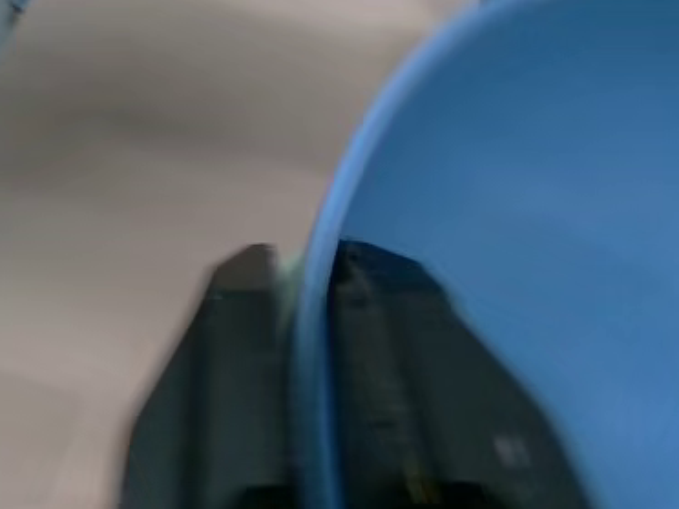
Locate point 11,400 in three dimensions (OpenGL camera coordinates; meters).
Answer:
(-0.097, -0.044, -0.207)

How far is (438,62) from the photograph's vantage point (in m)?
0.088

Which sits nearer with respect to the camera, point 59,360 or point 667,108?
point 667,108

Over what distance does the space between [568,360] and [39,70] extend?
0.685 feet

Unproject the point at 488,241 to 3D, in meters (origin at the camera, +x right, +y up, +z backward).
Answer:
(0.024, 0.002, -0.123)

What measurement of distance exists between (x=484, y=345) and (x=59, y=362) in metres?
0.178

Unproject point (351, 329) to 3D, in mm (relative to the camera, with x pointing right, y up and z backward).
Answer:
(1, -7, -73)

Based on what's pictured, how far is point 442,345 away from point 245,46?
254 millimetres

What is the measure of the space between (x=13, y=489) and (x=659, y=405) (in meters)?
0.165

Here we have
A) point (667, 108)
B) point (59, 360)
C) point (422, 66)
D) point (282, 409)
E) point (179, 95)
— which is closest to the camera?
point (282, 409)

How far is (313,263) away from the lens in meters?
0.080

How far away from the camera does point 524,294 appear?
129 mm

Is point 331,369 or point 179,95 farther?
point 179,95

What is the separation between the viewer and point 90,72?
0.854 ft

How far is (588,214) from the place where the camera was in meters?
0.130

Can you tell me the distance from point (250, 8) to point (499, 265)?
0.226 metres

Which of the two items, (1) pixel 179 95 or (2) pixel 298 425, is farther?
(1) pixel 179 95

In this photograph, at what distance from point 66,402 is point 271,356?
0.168 metres

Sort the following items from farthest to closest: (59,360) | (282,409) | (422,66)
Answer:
1. (59,360)
2. (422,66)
3. (282,409)

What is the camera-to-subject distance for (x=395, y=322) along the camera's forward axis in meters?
0.072

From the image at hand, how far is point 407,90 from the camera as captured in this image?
86 millimetres

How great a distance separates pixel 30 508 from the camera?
20.0 cm

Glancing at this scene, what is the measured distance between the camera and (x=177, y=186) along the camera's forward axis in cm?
25.7
